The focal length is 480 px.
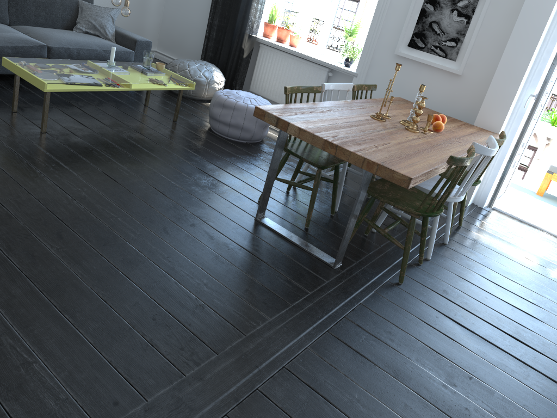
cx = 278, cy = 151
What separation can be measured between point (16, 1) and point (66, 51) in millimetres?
839

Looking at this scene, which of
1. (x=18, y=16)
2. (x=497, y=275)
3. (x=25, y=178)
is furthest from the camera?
(x=18, y=16)

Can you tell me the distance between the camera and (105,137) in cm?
365

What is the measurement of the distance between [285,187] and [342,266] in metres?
1.02

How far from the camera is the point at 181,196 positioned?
10.1ft

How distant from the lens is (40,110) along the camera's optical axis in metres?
3.83

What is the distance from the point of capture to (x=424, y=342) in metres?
2.32

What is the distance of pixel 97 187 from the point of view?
2900 mm

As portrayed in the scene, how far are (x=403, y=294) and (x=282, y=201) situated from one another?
110 cm

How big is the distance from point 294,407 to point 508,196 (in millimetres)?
3810

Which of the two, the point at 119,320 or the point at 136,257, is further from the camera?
the point at 136,257

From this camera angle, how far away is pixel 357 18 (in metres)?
5.50

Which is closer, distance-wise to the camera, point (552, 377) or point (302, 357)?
point (302, 357)

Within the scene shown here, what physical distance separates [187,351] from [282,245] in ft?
3.48

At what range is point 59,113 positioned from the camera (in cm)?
388

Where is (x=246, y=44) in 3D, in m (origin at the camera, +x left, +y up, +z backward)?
(0.38, 1.27, -5.65)

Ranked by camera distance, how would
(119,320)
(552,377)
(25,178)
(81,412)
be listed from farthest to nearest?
(25,178)
(552,377)
(119,320)
(81,412)

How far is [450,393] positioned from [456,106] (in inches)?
118

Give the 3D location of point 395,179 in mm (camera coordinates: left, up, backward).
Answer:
(-577, -138, -2357)

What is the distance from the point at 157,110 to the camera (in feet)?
15.1

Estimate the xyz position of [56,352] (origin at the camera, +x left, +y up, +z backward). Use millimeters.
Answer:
(795, -717, -1713)

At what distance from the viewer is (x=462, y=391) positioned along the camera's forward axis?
6.81 feet

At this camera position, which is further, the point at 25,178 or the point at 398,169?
the point at 25,178
